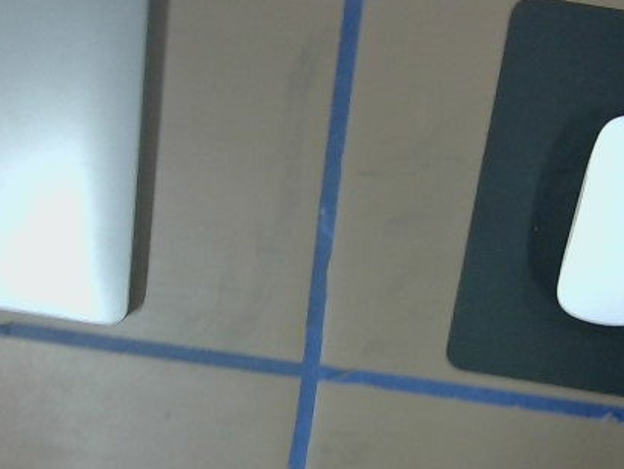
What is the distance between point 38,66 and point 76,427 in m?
0.211

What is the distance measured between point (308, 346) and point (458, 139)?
5.75 inches

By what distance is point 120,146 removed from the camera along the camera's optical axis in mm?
396

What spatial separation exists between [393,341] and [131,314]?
0.153m

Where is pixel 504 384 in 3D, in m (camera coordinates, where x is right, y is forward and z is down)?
(0.112, 0.401, 0.088)

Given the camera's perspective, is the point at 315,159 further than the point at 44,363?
No

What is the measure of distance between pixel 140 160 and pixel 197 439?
0.169 m

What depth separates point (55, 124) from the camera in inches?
15.67

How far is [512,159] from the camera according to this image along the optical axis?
1.241 feet

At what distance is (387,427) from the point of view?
413 millimetres

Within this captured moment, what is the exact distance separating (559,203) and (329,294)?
0.138 metres

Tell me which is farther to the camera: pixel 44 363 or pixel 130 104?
pixel 44 363

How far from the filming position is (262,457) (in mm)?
425

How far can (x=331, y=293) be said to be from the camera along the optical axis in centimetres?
40.2

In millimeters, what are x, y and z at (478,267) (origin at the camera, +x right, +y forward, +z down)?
(94, 390, 18)

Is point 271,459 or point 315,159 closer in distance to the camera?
point 315,159

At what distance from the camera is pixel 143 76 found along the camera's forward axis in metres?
0.389

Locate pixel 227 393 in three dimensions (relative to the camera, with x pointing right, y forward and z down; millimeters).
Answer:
(-50, 420, 95)

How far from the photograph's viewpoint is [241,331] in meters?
0.412

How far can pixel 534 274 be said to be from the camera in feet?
1.273

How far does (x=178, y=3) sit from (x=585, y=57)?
0.711 ft
